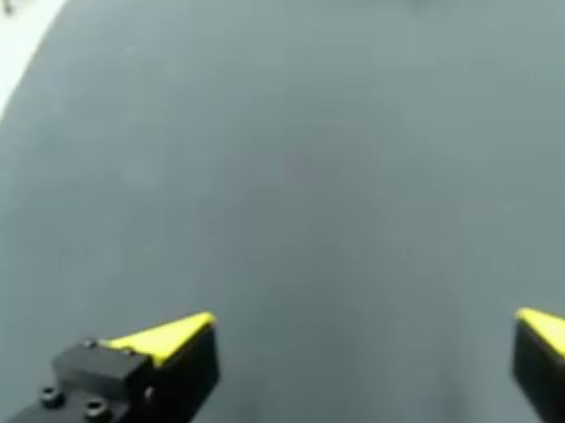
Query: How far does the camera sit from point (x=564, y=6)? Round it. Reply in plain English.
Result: Roughly 31 cm.
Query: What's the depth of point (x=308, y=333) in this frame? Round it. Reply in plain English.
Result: It's 21 cm away.
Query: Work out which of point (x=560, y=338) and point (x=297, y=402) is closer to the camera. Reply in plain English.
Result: That would be point (x=560, y=338).
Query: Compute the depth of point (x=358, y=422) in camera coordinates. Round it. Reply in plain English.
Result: It's 19 cm away.
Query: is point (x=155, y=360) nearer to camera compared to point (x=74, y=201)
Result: Yes
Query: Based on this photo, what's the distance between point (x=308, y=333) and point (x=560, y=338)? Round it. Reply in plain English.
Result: Straight line: 14 cm.
